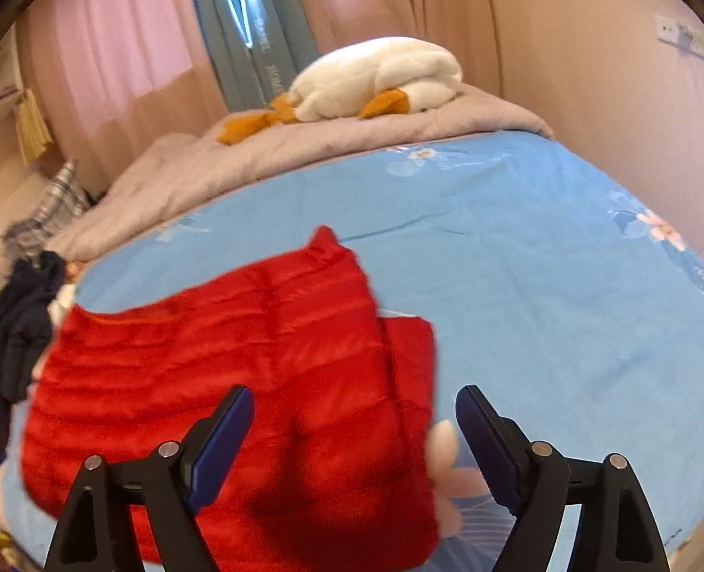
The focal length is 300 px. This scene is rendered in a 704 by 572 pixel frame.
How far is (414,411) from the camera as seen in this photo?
0.481ft

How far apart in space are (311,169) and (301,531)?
61.7cm

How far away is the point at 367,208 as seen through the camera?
435mm

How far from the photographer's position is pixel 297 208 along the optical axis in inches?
19.18

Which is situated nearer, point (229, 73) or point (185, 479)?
point (185, 479)

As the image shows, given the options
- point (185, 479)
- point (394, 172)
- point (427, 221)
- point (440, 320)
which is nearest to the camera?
point (185, 479)

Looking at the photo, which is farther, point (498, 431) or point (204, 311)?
point (204, 311)

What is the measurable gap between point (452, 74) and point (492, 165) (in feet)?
1.248

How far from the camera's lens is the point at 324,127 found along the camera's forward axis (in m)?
0.653

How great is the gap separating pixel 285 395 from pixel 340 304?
0.226ft

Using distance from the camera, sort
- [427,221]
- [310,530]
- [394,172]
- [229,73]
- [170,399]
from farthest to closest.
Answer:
[229,73]
[394,172]
[427,221]
[170,399]
[310,530]

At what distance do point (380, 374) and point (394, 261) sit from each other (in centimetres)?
20.4

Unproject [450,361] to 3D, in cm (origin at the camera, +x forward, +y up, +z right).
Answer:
(23.2, -6.1, 8.2)

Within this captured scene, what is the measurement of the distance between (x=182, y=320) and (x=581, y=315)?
363 millimetres

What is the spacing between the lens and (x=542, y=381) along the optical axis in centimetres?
19.5

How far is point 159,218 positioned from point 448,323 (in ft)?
2.407

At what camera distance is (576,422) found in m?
0.162

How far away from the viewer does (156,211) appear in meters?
0.637

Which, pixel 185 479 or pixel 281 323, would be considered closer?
pixel 185 479

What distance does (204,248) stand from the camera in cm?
47.4

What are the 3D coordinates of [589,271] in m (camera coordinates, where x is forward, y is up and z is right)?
(0.260, 0.023, 0.269)

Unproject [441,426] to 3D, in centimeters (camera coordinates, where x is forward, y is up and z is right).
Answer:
(19.4, -10.1, 6.5)

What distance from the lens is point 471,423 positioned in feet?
0.302
